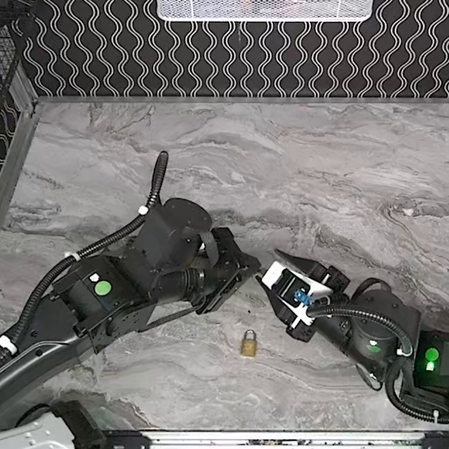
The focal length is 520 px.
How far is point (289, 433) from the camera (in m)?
0.79
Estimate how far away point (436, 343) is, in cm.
59.2
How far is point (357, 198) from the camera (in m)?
1.06
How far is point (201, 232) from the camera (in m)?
0.54
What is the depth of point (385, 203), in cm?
104.5
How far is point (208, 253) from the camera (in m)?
0.64
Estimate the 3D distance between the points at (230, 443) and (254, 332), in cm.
17.0
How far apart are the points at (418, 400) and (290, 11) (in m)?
0.64
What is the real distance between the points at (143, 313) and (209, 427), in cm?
37.3
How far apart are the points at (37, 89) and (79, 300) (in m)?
0.86
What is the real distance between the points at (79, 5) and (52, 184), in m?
0.37
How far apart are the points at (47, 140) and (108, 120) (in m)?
0.14
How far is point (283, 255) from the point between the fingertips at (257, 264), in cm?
4.7
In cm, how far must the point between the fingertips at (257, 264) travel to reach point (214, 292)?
10.2
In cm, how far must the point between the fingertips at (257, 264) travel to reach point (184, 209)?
20.5
